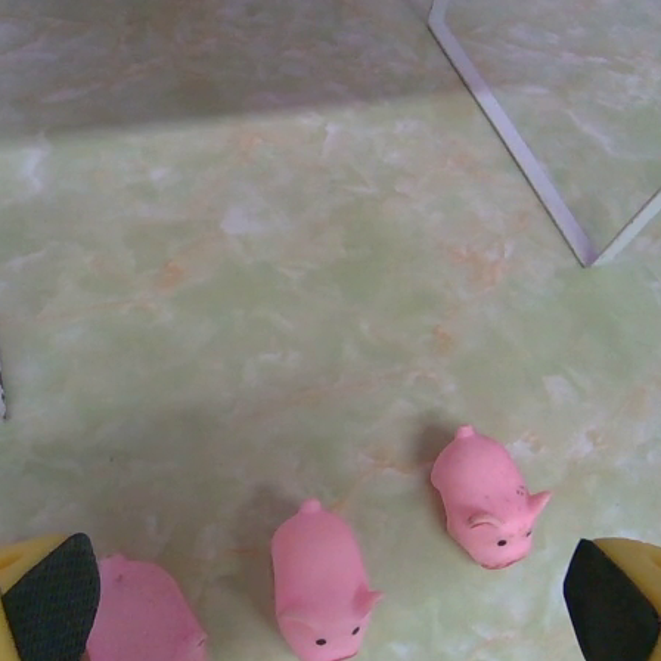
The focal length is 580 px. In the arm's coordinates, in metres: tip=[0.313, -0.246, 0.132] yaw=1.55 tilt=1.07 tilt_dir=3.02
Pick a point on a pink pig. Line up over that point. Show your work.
Pink pig: pixel (325, 599)
Spot straight below the gripper: (275, 607)
Offset right in the image ≈ 0.014 m
Offset up in the image ≈ 0.001 m
Image right, in the arm's axes = (cos(yaw), sin(yaw)) = (cos(1.55), sin(1.55)) = (0.021, 1.000)
Image up, in the arm's axes = (-sin(yaw), cos(yaw)) = (-1.000, 0.021)
Move = offset right × image right + offset up × image up = 0.014 × (0.021, 1.000) + 0.001 × (-1.000, 0.021) = (-0.001, 0.014) m
Target = tip + move = (0.313, -0.246) + (-0.001, 0.014) = (0.312, -0.232) m
Distance to move = √((-0.001)² + 0.014²) = 0.014 m
Lined up before moving (within 0.02 m)? 0.014 < 0.02, so yes
